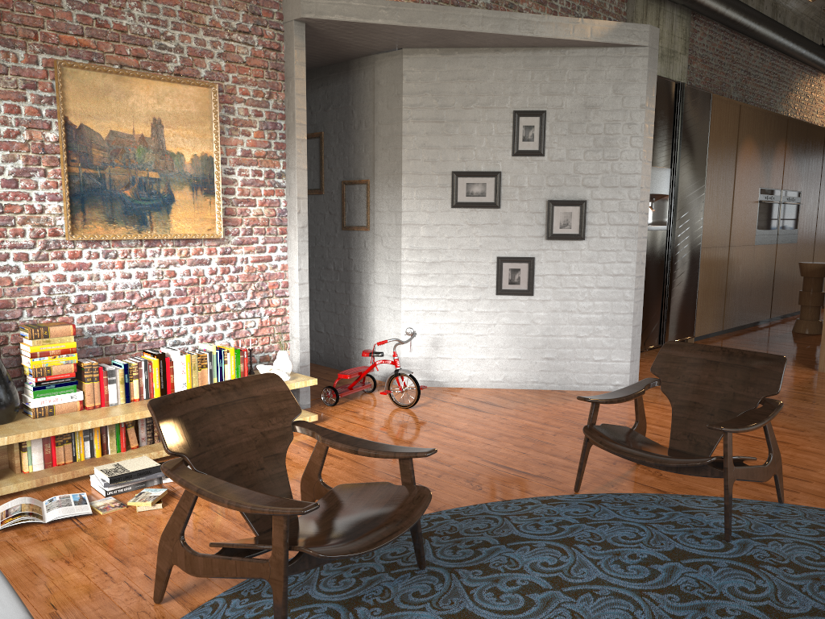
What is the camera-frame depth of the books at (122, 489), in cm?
408.8
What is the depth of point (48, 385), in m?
4.24
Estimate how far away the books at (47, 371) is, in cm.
424.3
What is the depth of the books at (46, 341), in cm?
422.3
